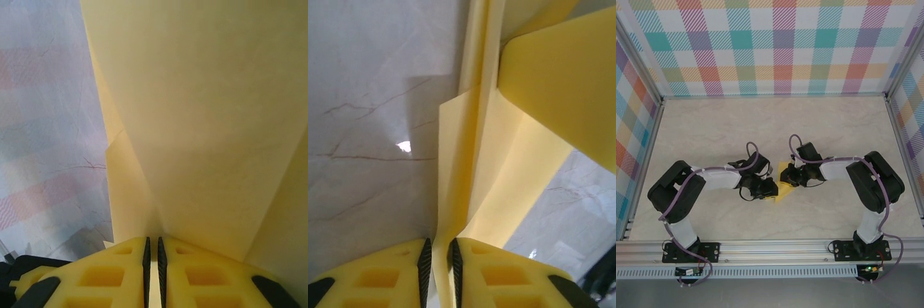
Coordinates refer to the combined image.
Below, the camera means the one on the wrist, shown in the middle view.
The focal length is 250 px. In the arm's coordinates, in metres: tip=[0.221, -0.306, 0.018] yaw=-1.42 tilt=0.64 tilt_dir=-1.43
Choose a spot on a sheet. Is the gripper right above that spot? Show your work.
Sheet: at (457, 154)
Going straight down, the gripper lands at: (437, 247)
Offset right in the image ~ 0.008 m
Offset up in the image ~ 0.036 m
Image right, in the arm's axes = (cos(yaw), sin(yaw)) = (cos(-1.42), sin(-1.42)) = (0.150, -0.989)
Image up, in the arm's axes = (-sin(yaw), cos(yaw)) = (0.989, 0.150)
Move = offset right * image right + offset up * image up = 0.008 * (0.150, -0.989) + 0.036 * (0.989, 0.150) = (0.037, -0.003) m
New position = tip + move = (0.221, -0.306) + (0.037, -0.003) = (0.258, -0.309) m
Length of the move = sqrt(0.037**2 + (-0.003)**2) = 0.037 m
Lined up (within 0.02 m)? 0.037 >= 0.02, so no
